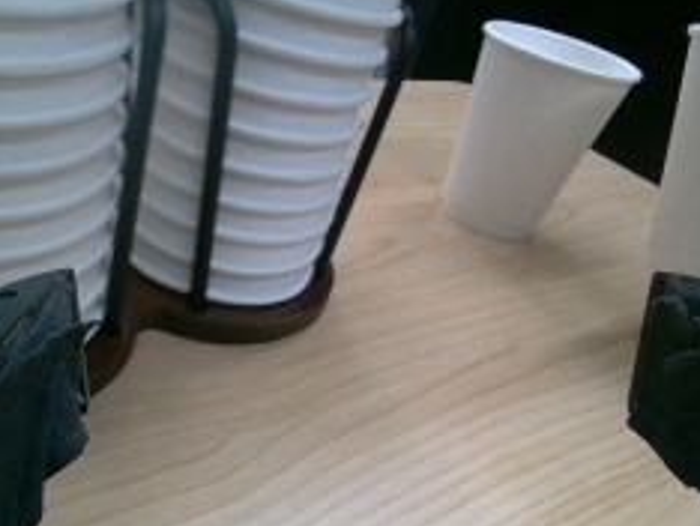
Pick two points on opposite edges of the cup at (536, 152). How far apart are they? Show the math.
Real span ~ 12.8 cm
Edges: (515, 238), (566, 35)
Span in the image = sqrt((566 - 515)**2 + (238 - 35)**2) = 209 px
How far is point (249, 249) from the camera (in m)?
0.246
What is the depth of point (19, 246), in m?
0.177
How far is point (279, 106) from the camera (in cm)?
21.3
